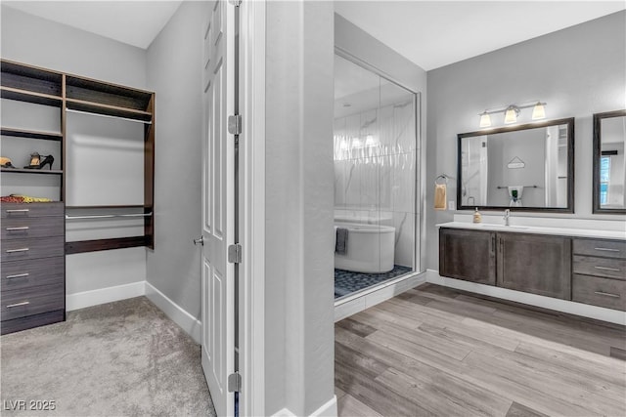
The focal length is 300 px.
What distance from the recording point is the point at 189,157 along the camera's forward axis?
7.84ft

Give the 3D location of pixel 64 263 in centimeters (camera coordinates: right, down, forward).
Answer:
(-219, 48, 260)

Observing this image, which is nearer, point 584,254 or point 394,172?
point 584,254

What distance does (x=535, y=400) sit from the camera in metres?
1.67

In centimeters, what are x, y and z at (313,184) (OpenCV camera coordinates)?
(0, -12, 141)

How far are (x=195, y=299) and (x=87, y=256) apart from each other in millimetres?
1607

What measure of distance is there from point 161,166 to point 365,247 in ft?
8.52

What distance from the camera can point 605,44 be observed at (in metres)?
2.79

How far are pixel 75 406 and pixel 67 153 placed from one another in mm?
2386

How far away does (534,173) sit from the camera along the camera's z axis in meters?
3.21

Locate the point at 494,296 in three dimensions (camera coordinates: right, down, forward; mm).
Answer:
(2098, 1018, 3416)

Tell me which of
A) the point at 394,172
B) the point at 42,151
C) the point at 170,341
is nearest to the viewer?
the point at 170,341

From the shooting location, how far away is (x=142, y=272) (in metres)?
3.38

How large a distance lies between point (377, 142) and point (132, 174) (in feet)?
9.78

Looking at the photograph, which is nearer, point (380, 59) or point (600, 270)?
point (600, 270)

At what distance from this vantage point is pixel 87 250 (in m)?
2.94

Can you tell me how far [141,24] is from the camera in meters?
2.85

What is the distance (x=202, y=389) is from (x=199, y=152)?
1.60 metres

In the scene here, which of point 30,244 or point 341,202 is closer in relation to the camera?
point 30,244

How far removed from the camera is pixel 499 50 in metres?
3.40

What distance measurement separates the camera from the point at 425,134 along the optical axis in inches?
157

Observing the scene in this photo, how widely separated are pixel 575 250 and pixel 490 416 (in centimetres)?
182

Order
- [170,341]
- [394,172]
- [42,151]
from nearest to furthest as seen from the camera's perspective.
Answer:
[170,341] < [42,151] < [394,172]
